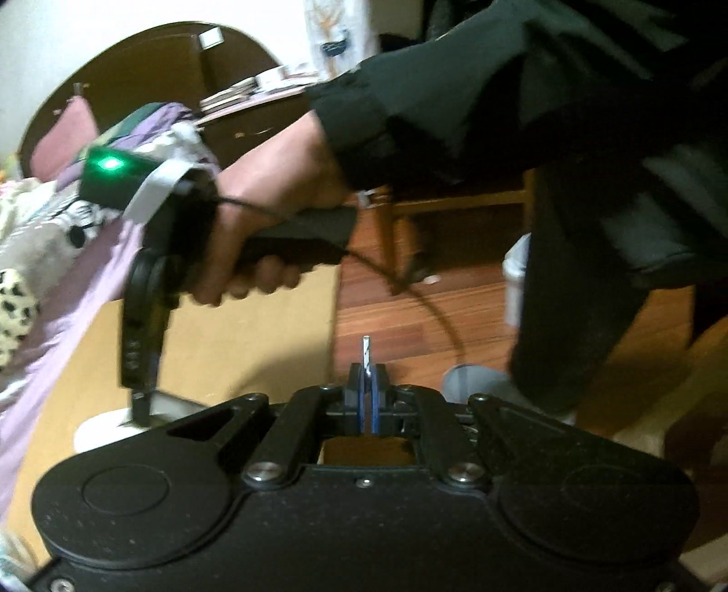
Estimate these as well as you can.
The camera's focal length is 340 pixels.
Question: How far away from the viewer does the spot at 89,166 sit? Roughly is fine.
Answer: It's 0.12 metres away.

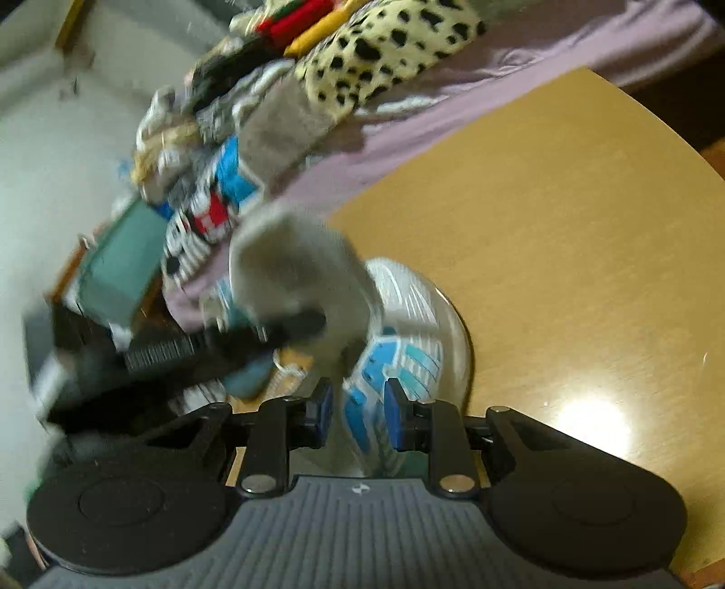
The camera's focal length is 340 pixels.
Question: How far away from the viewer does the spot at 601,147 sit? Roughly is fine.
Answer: It's 0.23 metres away.

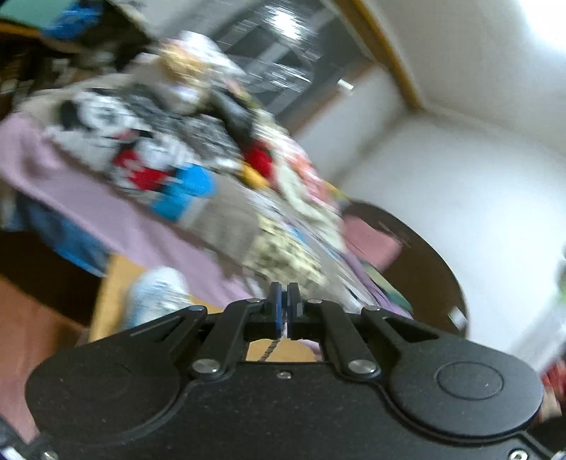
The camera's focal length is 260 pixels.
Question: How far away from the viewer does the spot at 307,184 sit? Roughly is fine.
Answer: It's 1.73 metres away.

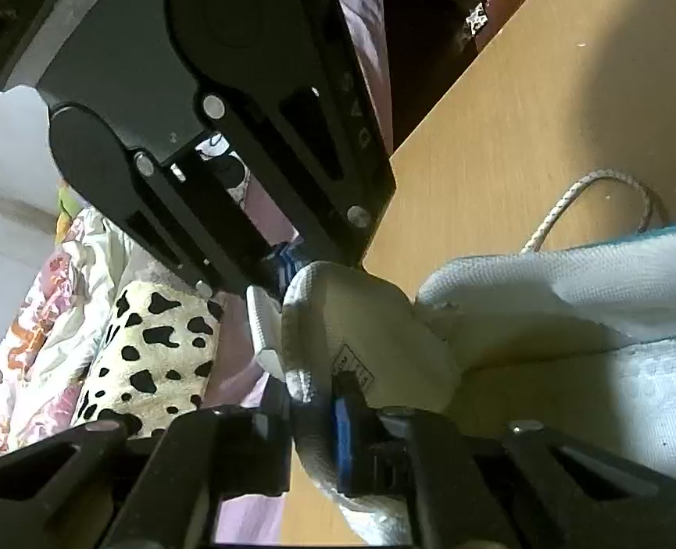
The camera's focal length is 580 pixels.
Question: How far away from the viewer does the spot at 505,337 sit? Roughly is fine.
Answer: It's 0.17 metres away.

